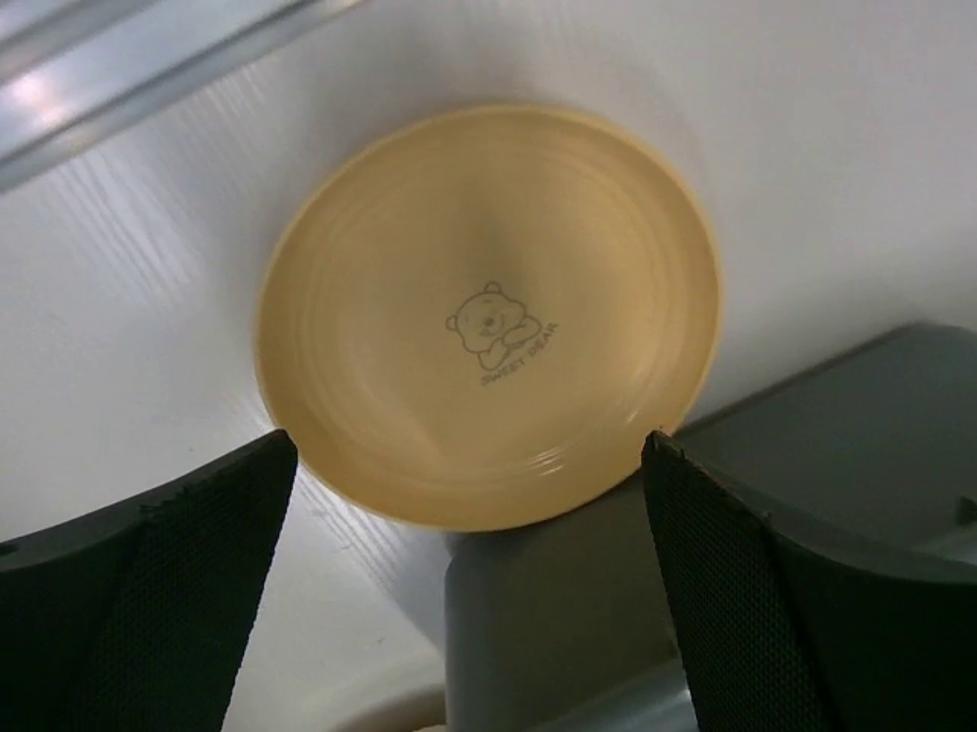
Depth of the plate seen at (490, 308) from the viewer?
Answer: About 263 mm.
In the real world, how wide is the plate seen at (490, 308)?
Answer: Somewhere near 197 mm.
